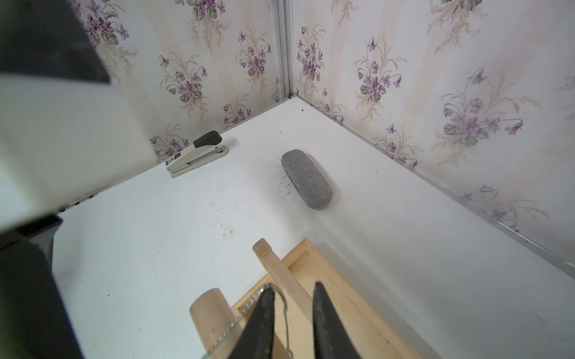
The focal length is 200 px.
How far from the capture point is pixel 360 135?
1.943 ft

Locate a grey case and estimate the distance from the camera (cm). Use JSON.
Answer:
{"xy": [307, 178], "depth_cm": 43.0}

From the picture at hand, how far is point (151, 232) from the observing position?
0.418 metres

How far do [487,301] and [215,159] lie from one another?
1.945 feet

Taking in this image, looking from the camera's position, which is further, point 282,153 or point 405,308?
point 282,153

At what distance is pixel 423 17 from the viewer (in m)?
0.358

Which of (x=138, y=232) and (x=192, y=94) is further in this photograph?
(x=192, y=94)

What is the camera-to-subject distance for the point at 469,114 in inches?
14.56

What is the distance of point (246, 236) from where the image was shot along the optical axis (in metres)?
0.398

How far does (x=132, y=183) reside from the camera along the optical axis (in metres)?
0.507

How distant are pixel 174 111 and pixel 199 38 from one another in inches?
7.61

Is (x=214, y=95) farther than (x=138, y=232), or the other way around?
(x=214, y=95)

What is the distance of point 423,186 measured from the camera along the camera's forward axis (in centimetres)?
44.2

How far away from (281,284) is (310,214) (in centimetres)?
22.2

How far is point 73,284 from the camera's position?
0.365 m

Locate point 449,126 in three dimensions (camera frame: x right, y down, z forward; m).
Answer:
(0.320, -0.096, 0.404)

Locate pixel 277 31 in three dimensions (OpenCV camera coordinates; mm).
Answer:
(-36, -421, 620)

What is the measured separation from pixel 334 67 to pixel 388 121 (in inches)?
8.06
